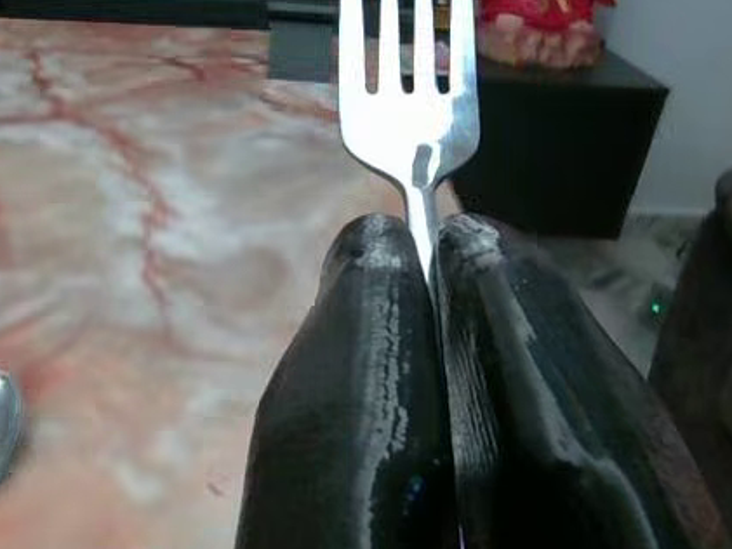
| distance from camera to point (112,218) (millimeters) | 387 |
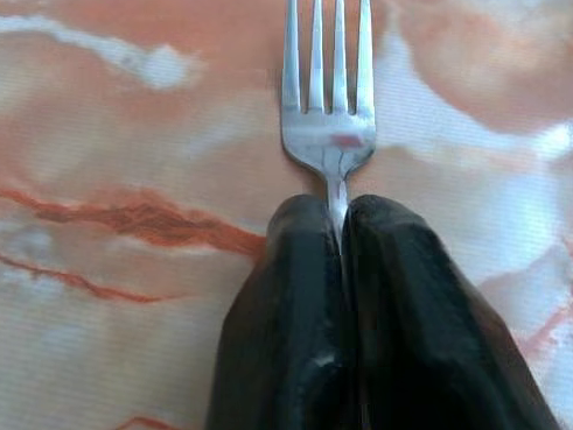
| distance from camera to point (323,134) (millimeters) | 125 |
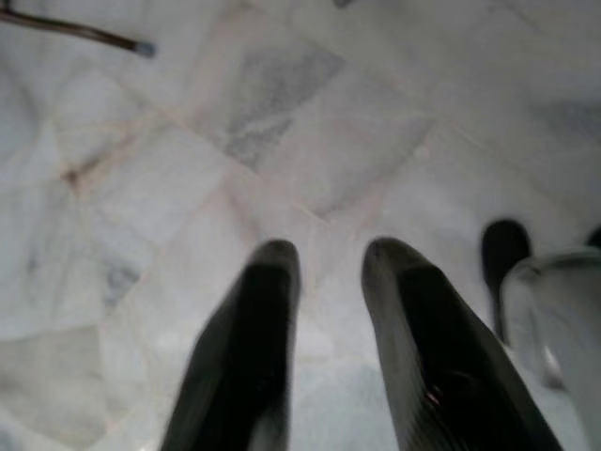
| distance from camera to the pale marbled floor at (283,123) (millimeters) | 672 |
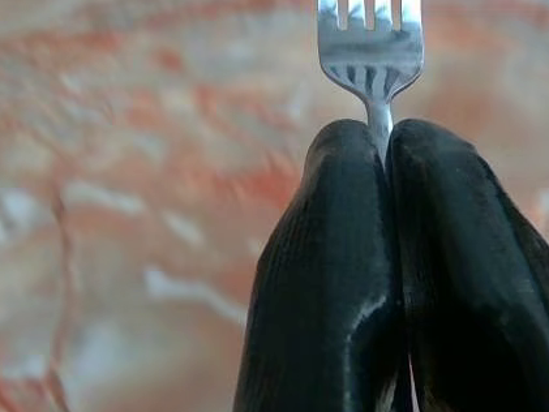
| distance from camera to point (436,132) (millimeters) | 82 |
